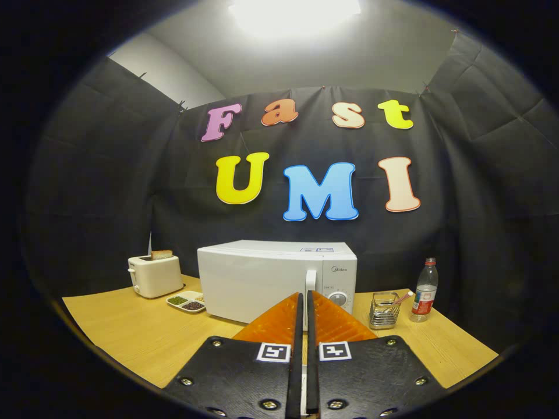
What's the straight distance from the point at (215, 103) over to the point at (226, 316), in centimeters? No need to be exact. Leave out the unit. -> 149
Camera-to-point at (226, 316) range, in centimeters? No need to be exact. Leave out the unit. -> 43
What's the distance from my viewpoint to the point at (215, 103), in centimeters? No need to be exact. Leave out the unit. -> 118
